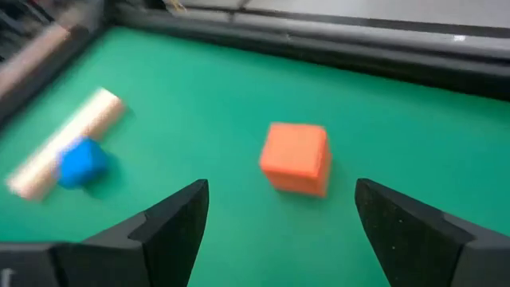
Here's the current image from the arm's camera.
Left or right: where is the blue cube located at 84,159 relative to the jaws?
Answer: Relative to the gripper, the blue cube located at 84,159 is on the left.
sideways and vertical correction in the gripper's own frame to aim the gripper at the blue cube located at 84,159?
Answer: The alignment correction needed for the blue cube located at 84,159 in the tool frame is 15.1 cm left and 2.9 cm down.
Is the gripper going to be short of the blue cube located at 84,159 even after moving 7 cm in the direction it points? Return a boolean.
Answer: true
